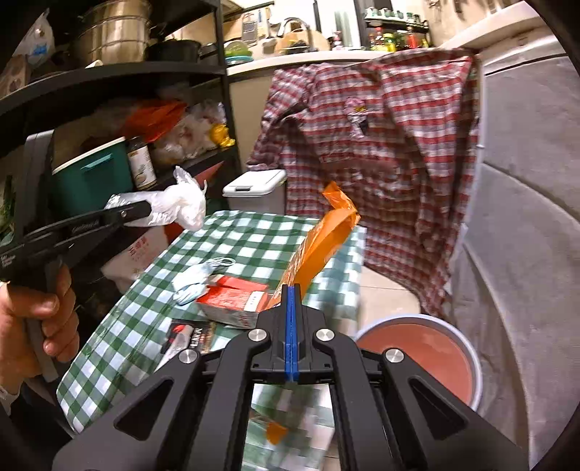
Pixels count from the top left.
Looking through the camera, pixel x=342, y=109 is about 0.663 m away.
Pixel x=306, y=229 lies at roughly 0.544 m from the camera.
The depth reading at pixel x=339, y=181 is 0.798 m.
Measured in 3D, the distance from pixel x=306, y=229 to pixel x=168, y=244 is 0.464 m.
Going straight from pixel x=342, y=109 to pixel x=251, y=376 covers 0.799 m.
